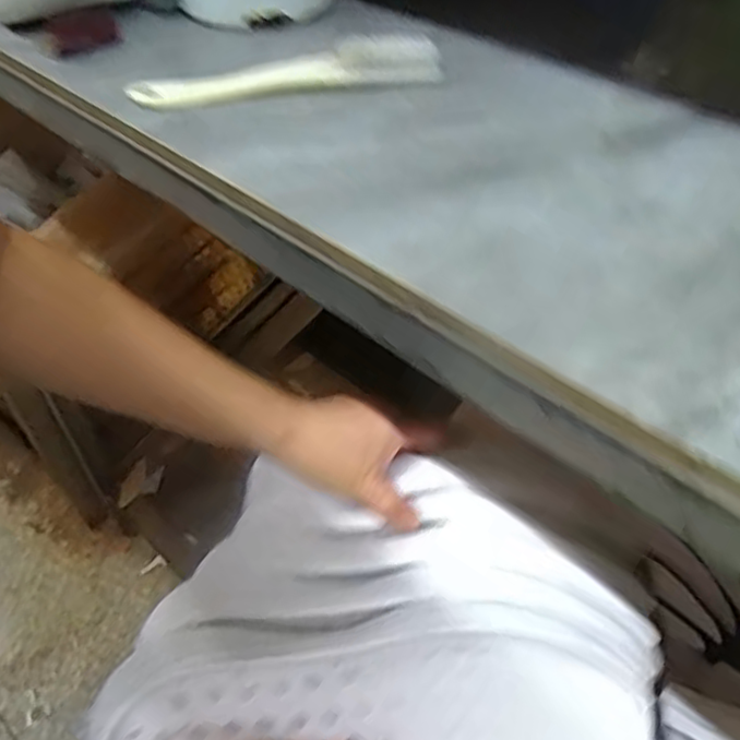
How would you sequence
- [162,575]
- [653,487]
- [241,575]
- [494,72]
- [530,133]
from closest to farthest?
1. [653,487]
2. [530,133]
3. [494,72]
4. [241,575]
5. [162,575]

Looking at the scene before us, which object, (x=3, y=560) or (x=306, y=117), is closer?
(x=306, y=117)

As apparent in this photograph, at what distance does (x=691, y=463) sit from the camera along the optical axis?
8.98 inches

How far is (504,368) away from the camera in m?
0.266

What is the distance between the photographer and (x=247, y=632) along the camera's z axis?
0.403 metres

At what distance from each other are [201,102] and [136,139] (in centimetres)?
4.0

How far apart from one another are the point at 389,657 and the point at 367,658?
0.041ft

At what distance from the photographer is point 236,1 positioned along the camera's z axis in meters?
0.435

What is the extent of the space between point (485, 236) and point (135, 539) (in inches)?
45.00

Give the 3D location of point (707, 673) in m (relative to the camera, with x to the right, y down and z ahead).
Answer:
(0.334, 0.300, 0.718)

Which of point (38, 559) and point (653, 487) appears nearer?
point (653, 487)

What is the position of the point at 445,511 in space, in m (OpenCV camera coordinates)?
(0.048, 0.089, 0.460)

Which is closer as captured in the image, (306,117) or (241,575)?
(306,117)

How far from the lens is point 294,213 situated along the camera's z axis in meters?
0.315

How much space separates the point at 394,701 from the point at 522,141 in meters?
0.305

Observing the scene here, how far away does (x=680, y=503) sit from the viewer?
0.240 meters

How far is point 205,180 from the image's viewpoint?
349 millimetres

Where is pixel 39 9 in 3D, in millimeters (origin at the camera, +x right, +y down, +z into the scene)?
(-206, -225, 454)

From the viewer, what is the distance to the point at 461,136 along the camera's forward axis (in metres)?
0.359

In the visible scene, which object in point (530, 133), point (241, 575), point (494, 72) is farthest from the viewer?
point (241, 575)

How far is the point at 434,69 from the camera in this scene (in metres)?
0.394

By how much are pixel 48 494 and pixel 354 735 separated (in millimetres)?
1120

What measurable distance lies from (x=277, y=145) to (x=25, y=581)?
115.5 cm
